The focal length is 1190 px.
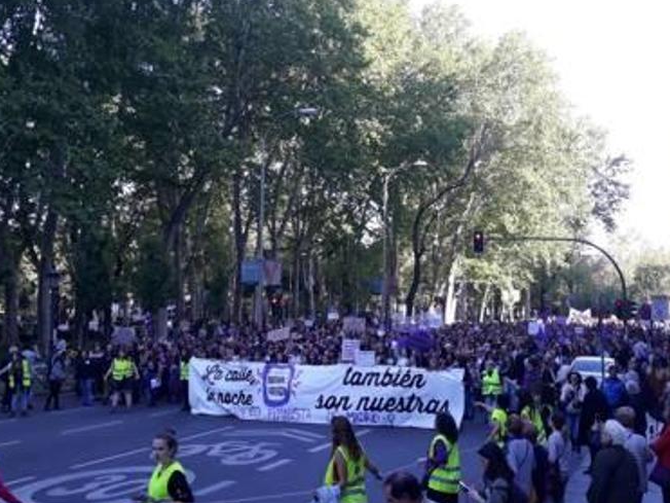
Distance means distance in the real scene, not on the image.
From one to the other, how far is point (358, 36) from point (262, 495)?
36683mm

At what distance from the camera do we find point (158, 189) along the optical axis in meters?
50.4

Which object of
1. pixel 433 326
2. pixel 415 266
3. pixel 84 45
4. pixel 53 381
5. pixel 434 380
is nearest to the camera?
pixel 434 380

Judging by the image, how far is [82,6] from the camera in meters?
38.5

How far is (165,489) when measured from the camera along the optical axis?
9127 mm

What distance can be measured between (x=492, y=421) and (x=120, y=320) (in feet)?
172

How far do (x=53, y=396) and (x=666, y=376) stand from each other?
1623 cm

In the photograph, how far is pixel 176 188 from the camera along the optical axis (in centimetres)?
4864

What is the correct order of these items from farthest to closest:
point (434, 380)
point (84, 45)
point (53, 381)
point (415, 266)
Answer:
point (415, 266)
point (84, 45)
point (53, 381)
point (434, 380)

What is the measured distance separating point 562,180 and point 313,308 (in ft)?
62.4

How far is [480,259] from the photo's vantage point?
75364mm

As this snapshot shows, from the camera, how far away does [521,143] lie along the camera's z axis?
2633 inches

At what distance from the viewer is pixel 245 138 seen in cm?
5021

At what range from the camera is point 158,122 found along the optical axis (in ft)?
140

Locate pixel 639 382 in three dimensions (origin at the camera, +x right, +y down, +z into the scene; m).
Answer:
(5.25, 2.25, 20.40)

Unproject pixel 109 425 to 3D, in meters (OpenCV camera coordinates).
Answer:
(-4.85, 3.73, 25.82)

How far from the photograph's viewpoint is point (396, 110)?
5515 centimetres

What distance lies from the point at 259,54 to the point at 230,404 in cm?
2280

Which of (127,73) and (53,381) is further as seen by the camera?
(127,73)

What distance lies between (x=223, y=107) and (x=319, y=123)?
13.2 feet

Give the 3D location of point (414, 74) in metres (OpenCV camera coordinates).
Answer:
(3.98, -8.83, 59.46)

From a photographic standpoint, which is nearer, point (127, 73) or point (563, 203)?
point (127, 73)

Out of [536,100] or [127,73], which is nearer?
[127,73]
